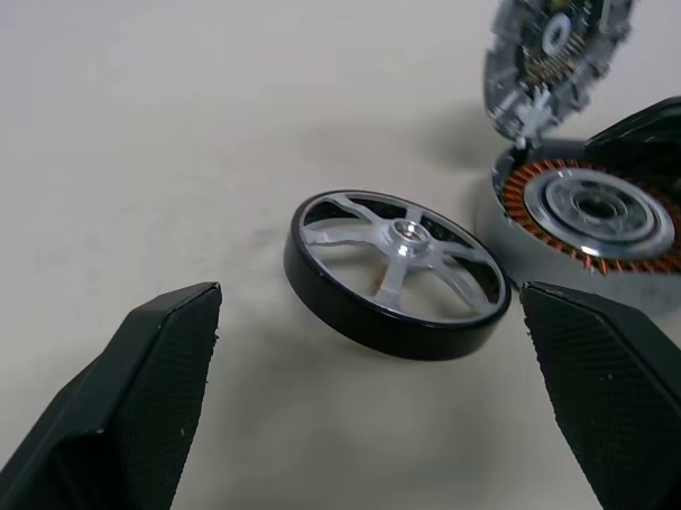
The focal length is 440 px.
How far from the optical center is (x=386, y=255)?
15.6 cm

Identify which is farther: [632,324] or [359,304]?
[359,304]

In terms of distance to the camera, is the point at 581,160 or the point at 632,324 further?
the point at 581,160

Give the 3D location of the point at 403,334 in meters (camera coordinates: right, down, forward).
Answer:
(0.018, 0.023, 0.127)

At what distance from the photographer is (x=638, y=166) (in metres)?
0.21

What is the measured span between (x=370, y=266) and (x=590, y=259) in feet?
0.28

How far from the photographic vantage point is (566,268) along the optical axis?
0.549 ft

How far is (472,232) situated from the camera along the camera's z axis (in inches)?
8.31

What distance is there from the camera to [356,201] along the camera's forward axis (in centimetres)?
17.7

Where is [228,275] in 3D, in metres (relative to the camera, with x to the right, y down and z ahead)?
(-0.046, 0.008, 0.179)

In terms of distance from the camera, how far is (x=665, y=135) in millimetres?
194

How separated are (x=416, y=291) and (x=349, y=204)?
4.3 centimetres

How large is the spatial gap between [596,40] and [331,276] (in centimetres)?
18.2

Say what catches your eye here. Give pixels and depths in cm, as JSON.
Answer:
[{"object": "housing", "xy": [589, 218], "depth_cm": 18.4}]

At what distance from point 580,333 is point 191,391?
7.3 centimetres

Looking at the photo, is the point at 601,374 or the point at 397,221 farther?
the point at 397,221

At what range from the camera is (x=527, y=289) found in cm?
10.1

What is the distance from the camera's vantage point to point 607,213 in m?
0.19
